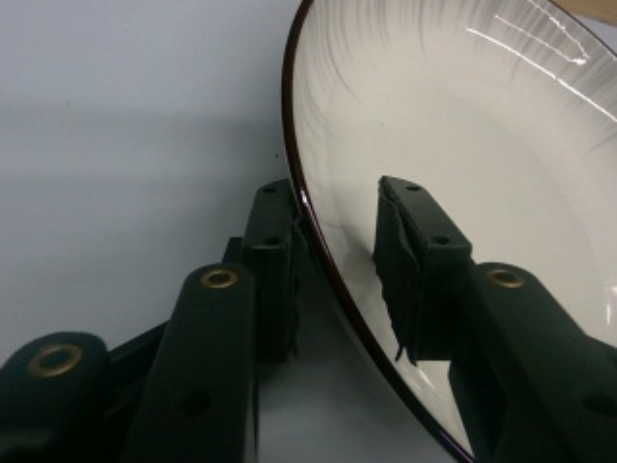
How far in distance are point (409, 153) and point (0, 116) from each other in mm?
116

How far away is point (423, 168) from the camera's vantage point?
14.5cm

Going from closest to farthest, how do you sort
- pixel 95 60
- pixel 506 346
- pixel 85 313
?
pixel 506 346, pixel 85 313, pixel 95 60

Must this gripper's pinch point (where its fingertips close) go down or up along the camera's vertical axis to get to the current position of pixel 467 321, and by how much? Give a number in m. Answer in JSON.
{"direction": "down", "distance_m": 0.018}

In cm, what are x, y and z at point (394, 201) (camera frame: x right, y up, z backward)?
(1.9, 0.6, -9.0)

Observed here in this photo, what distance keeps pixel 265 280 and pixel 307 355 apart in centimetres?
3.8

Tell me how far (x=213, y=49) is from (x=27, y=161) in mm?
62

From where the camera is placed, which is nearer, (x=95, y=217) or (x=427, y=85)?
(x=95, y=217)

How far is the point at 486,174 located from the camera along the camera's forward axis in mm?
161

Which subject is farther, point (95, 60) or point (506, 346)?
point (95, 60)

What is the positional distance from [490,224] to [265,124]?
87 mm

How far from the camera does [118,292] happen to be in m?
0.087

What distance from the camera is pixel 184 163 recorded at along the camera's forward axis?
10.5 centimetres

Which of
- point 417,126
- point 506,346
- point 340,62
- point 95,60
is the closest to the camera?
point 506,346

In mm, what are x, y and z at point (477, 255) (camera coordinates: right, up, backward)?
(56, -8, -138)

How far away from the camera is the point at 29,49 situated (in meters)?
0.100

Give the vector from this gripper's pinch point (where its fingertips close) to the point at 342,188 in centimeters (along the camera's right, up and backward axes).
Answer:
(0.5, 0.8, -1.2)

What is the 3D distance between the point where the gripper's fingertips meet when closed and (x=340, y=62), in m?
0.053

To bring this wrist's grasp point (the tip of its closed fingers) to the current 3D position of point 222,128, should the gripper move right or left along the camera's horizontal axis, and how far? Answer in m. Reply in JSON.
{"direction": "left", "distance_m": 0.028}

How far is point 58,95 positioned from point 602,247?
198 millimetres

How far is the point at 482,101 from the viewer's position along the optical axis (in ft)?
0.576

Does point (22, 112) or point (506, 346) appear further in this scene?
point (22, 112)

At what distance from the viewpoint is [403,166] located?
140 millimetres

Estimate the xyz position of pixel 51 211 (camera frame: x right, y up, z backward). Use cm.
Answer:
(-5.4, 0.4, -8.8)

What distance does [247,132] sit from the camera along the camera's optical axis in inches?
4.66

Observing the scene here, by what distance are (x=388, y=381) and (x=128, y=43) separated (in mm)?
107

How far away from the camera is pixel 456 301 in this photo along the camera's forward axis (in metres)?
0.070
